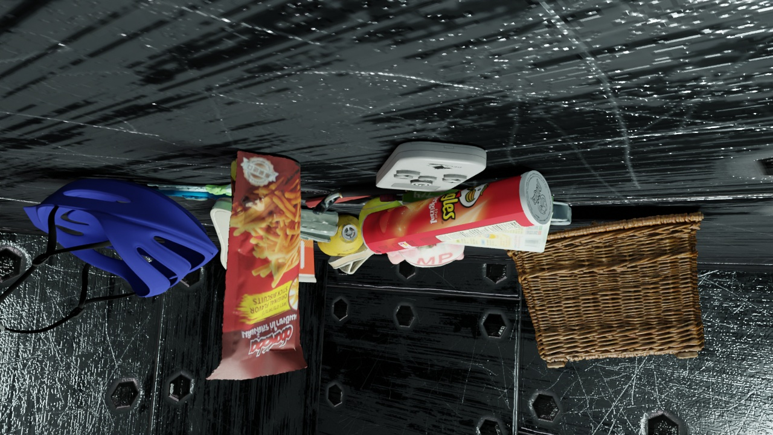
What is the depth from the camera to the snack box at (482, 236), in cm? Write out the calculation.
Opposite edges: (402, 202), (547, 237)
Real span parallel to the image plane ≈ 18.3 cm
Span in pixels = √((547 - 402)² + (237 - 202)²) = 149 px
Focal length ≈ 550 px
Depth = focal length · real span / span in pixels = 550 · 18.3 / 149 = 67.6 cm
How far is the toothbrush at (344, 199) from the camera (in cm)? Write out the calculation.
Opposite edges: (306, 206), (376, 195)
Real span parallel to the image plane ≈ 9.2 cm
Span in pixels = √((376 - 306)² + (206 - 195)²) = 71 px
Depth = focal length · real span / span in pixels = 550 · 9.2 / 71 = 71.3 cm
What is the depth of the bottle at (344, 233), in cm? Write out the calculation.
Opposite edges: (318, 242), (363, 242)
Real span parallel to the image plane ≈ 8.3 cm
Span in pixels = 363 - 318 = 45 px
Depth = focal length · real span / span in pixels = 550 · 8.3 / 45 = 101.4 cm
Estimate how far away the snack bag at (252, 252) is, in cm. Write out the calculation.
Opposite edges: (283, 156), (256, 377)
Real span parallel to the image plane ≈ 21.7 cm
Span in pixels = √((283 - 256)² + (377 - 156)²) = 223 px
Depth = focal length · real span / span in pixels = 550 · 21.7 / 223 = 53.5 cm
